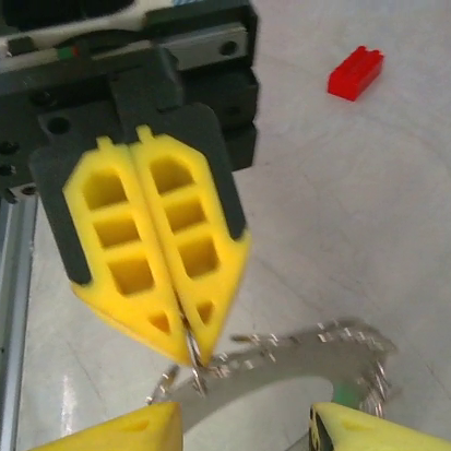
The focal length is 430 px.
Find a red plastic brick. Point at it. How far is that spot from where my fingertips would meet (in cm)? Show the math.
Where the fingertips would meet: pixel (245, 425), depth ≈ 9.3 cm
Red plastic brick: pixel (360, 68), depth ≈ 42.8 cm
Forward = object depth - fingertip depth = 42.8 - 9.3 = 33.5 cm
Right of the fingertips ≈ 12.1 cm
Down from the fingertips ≈ -23.1 cm
Total distance = √(forward² + right² + down²) = √(33.5² + 12.1² + (-23.1)²) = 42.5 cm
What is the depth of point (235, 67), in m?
0.147
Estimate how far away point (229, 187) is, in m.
0.119
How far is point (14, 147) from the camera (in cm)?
13.0
